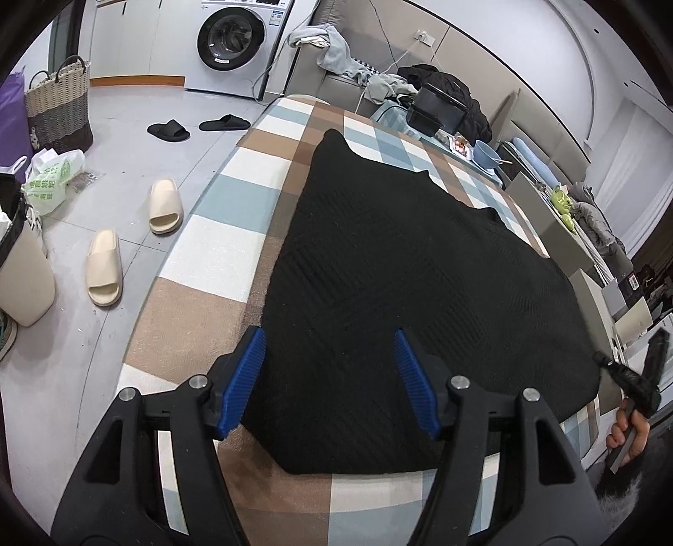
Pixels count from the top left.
is the spot at (470, 302) nearer to camera compared to the spot at (449, 382)
A: No
B: Yes
A
Does the camera see the spot at (372, 188) from a shorter distance than the black knitted garment at (412, 269)?
A: No
B: Yes
A
Give me the depth of the spot at (485, 161).
A: 13.8 in
B: 8.1 in
C: 40.4 in
D: 23.6 in
C
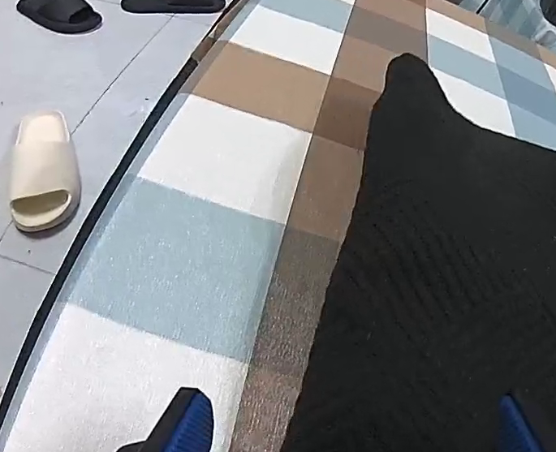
is the checked tablecloth at (221, 209) nearer to camera compared to the spot at (325, 153)
A: Yes
B: No
A
Does the camera see the spot at (53, 42) from a shorter distance than the spot at (92, 276)?
A: No
B: Yes
A
Give me the depth of the spot at (420, 409).
A: 5.4 in
B: 15.4 in
C: 9.1 in
A
